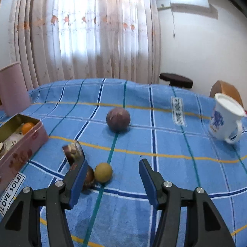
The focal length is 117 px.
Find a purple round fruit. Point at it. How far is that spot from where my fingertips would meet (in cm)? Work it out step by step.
Where the fingertips would meet: at (113, 163), depth ~ 12.9 cm
Purple round fruit: at (118, 119), depth ~ 22.6 cm
Forward = object depth - fingertip depth = 22.6 - 12.9 = 9.7 cm
Right of the fingertips ~ 1.2 cm
Down from the fingertips ~ -5.8 cm
Distance = sqrt(forward**2 + right**2 + down**2) = sqrt(9.7**2 + 1.2**2 + (-5.8)**2) = 11.4 cm
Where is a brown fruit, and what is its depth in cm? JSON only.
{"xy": [90, 178], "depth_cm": 14.5}
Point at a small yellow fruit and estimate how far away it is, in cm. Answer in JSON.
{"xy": [103, 172], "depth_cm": 15.2}
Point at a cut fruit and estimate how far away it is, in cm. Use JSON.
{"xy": [73, 152], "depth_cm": 17.1}
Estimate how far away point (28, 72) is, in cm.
70.0
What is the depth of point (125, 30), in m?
1.153
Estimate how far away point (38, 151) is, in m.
0.206
